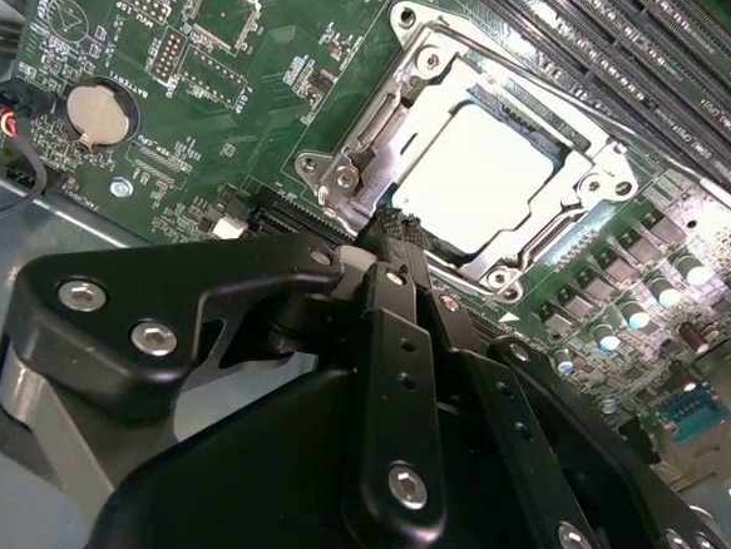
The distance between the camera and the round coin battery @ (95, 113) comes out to 15.7 cm.
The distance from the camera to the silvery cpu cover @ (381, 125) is 15.7 cm.
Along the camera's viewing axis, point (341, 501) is 6.3 cm out.
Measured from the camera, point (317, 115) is 16.2 cm away.
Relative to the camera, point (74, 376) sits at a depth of 6.5 cm.
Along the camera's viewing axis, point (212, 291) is 8.4 cm out.
